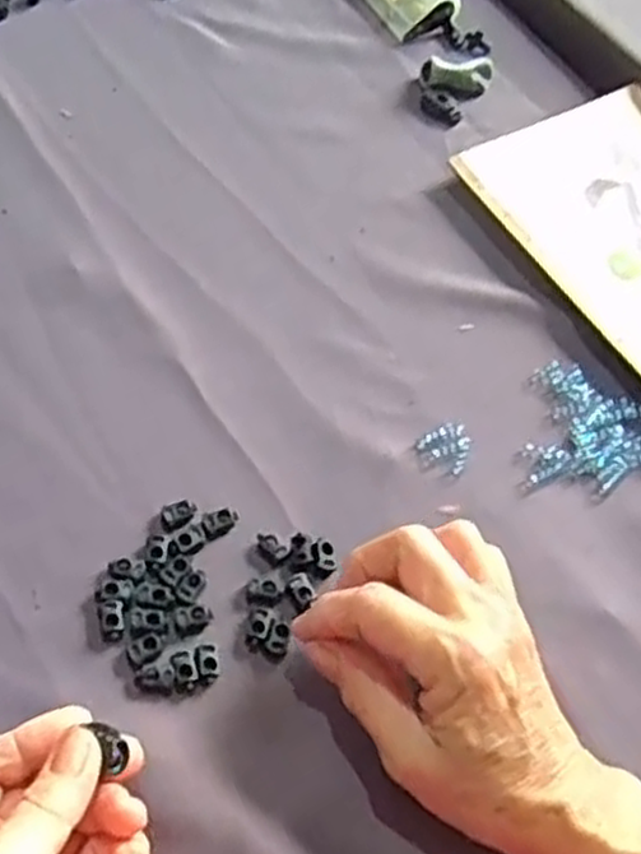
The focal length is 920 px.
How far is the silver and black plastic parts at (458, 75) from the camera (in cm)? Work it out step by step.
Edge pixels: (480, 30), (430, 120)
Actual span ≈ 6.3 cm
Apparent span = √((480 − 430)² + (120 − 30)²) = 103 px
Depth = focal length × actual span ÷ apparent span = 920 × 6.3 ÷ 103 = 56.3 cm
